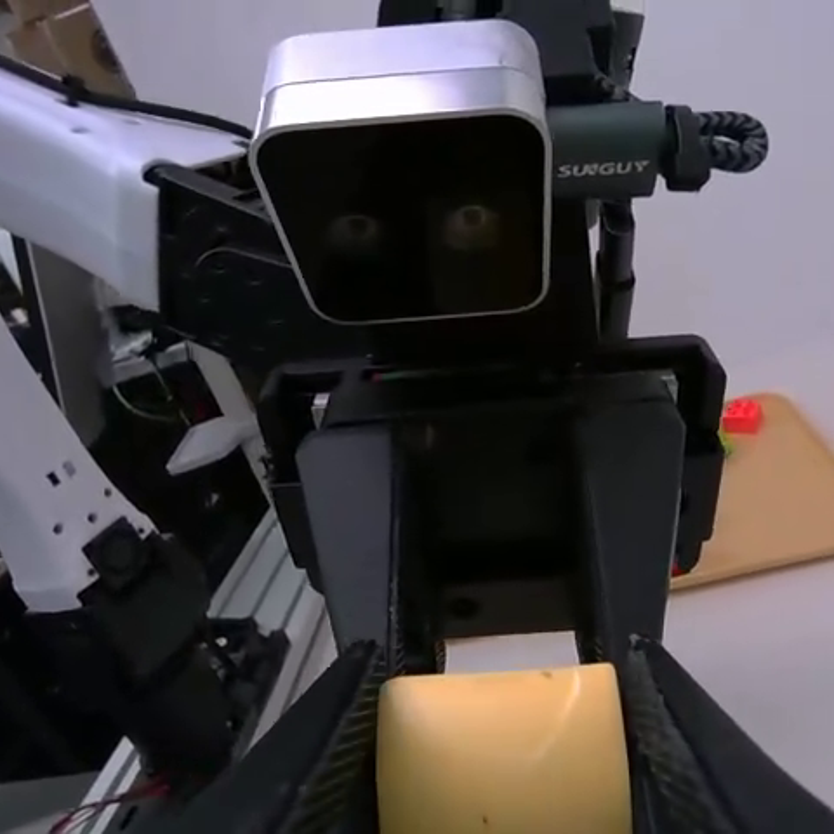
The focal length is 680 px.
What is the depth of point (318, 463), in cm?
12.6
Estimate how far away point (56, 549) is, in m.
0.356
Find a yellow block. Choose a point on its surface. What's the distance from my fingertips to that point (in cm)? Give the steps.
Where the fingertips would meet: at (504, 674), depth ≈ 9.5 cm
Yellow block: at (499, 751), depth ≈ 8.1 cm
Forward = object depth − fingertip depth = 8.1 − 9.5 = -1.4 cm
Right of the fingertips ≈ -0.1 cm
Down from the fingertips ≈ 0.4 cm
Distance = √(forward² + right² + down²) = √((-1.4)² + (-0.1)² + 0.4²) = 1.5 cm
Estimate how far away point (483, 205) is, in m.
0.105
